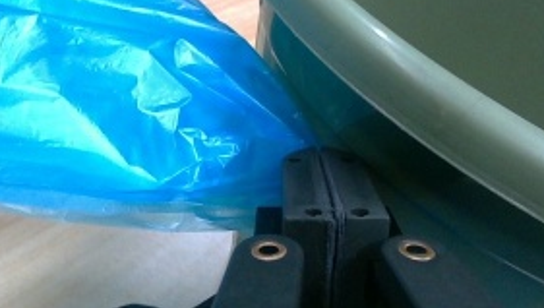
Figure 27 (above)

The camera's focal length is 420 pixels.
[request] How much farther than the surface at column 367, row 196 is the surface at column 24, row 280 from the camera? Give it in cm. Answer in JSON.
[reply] {"estimate_cm": 13.9}
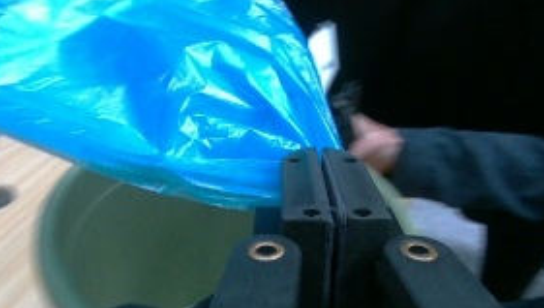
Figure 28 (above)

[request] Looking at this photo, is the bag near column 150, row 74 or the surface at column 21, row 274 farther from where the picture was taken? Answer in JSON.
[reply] {"estimate": "surface at column 21, row 274"}
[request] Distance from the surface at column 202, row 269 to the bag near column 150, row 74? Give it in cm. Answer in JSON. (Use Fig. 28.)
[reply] {"estimate_cm": 20.2}
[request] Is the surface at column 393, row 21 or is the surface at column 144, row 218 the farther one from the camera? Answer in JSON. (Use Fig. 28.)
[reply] {"estimate": "surface at column 393, row 21"}
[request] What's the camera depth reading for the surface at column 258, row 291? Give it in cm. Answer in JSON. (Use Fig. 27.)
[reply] {"estimate_cm": 6.2}
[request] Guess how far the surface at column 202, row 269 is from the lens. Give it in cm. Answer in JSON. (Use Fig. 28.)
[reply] {"estimate_cm": 31.0}
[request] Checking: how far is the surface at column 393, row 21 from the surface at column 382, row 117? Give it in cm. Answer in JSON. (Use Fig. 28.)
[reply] {"estimate_cm": 27.8}
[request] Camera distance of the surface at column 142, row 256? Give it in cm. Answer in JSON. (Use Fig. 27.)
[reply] {"estimate_cm": 24.7}
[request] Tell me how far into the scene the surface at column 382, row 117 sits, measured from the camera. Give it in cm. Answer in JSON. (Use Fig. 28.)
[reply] {"estimate_cm": 127.9}
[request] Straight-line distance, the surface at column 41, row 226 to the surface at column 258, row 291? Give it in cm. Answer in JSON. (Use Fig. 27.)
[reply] {"estimate_cm": 22.9}
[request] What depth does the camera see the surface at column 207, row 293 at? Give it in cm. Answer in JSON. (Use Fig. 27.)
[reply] {"estimate_cm": 24.0}
